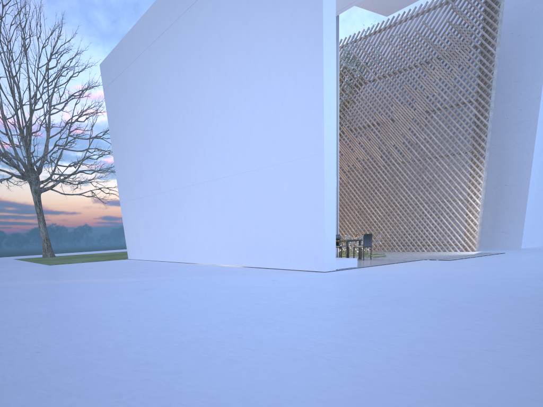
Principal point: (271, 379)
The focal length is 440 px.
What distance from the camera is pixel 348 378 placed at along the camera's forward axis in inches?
66.0

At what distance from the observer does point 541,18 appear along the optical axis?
7201mm

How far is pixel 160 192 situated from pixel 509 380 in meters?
8.98

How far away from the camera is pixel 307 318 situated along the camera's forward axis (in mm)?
2832

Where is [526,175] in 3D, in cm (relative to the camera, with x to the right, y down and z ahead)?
(462, -368, 789)

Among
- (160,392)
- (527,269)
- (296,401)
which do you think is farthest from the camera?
(527,269)

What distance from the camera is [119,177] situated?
35.1 ft

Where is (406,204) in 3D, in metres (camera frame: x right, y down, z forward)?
(2.71, -3.50, 8.75)

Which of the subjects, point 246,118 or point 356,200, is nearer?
point 246,118

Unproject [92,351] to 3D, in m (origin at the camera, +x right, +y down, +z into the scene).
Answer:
(-0.94, -0.14, 2.28)

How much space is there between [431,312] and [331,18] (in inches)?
161

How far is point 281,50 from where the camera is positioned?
5.37 meters

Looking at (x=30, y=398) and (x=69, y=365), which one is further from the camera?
(x=69, y=365)

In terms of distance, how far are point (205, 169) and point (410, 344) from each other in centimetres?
656

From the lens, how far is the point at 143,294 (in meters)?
4.40

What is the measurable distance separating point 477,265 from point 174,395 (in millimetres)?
5236

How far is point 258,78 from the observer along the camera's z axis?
19.1 ft

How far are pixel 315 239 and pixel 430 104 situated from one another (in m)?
4.50

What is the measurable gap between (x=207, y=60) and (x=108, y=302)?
4986 mm

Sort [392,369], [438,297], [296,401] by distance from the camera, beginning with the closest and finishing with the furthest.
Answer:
[296,401]
[392,369]
[438,297]

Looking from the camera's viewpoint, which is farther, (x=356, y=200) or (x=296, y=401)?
(x=356, y=200)

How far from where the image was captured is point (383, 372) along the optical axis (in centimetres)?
172

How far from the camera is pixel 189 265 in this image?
26.5ft
